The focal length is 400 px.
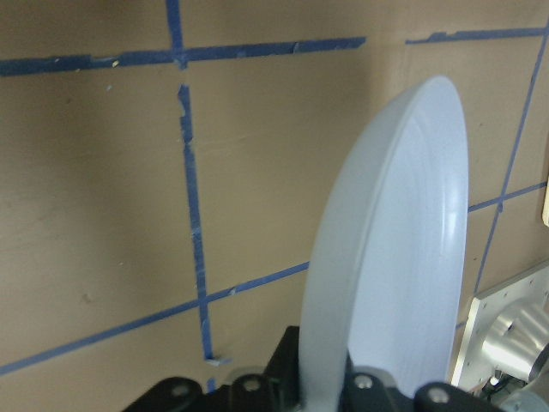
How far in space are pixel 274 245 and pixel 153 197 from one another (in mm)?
145

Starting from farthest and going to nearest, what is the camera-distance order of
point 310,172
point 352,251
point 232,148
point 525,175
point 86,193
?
point 525,175, point 310,172, point 232,148, point 86,193, point 352,251

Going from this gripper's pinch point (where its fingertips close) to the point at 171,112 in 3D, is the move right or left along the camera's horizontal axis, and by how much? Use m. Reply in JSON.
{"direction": "left", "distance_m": 0.098}

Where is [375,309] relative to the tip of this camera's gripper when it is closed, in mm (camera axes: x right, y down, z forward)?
(42, -1, 61)

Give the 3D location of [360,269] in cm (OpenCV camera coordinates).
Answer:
(2.3, 1.7, 11.0)

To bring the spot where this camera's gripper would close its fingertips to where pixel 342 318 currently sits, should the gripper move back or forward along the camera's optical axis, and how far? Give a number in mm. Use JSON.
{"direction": "back", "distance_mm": 49}

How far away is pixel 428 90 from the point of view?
174 millimetres

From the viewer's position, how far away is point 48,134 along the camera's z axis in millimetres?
287

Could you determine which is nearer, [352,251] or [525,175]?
[352,251]

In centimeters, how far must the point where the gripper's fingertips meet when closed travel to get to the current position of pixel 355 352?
6.3

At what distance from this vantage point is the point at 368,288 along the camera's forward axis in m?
0.214

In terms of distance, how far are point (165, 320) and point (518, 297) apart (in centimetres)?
68.4

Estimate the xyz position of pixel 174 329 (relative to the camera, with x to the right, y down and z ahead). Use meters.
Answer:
(-0.106, 0.126, 0.411)

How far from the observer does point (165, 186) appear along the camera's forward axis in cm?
34.6

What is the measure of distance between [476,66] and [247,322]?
40.6cm

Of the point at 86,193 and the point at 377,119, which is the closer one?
the point at 377,119

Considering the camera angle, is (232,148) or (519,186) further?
(519,186)

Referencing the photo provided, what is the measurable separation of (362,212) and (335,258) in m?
0.015

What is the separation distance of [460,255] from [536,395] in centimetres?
52.6

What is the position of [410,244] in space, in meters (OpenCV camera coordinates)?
(0.077, 0.021, 0.228)

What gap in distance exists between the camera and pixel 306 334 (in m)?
0.120

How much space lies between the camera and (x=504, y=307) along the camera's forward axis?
29.60 inches

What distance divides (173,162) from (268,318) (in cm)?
23.0

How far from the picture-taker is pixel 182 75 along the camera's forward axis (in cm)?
31.6

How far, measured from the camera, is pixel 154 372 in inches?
16.57

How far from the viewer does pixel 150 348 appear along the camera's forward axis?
406 mm

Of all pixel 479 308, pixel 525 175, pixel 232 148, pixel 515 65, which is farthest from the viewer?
pixel 479 308
